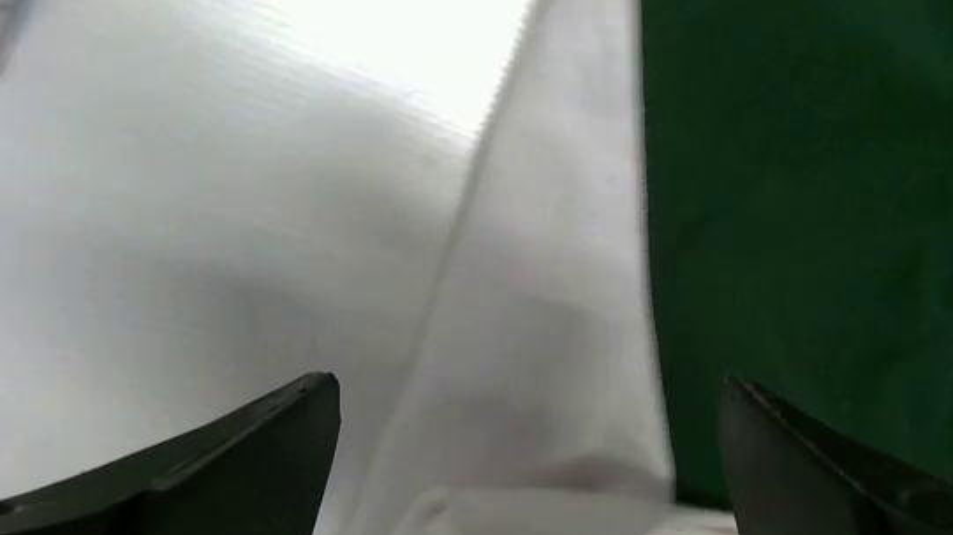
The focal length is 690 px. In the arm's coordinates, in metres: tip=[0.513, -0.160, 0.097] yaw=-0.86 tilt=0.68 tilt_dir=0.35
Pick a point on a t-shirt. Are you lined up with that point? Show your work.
T-shirt: at (886, 64)
Where the gripper would land if lowered straight down: (470, 307)
Error right in the image ≈ 0.140 m
Error up in the image ≈ 0.076 m
Image right, in the arm's axes = (cos(yaw), sin(yaw)) = (cos(-0.86), sin(-0.86)) = (0.652, -0.758)
Image up, in the arm's axes = (-sin(yaw), cos(yaw)) = (0.758, 0.652)
Move = error right × image right + error up × image up = 0.140 × (0.652, -0.758) + 0.076 × (0.758, 0.652) = (0.149, -0.057) m
Goal = tip + move = (0.513, -0.160) + (0.149, -0.057) = (0.662, -0.217) m
Length of the move = √(0.149² + (-0.057)²) = 0.160 m
Lined up (within 0.02 m)? 0.160 ≥ 0.02, so no
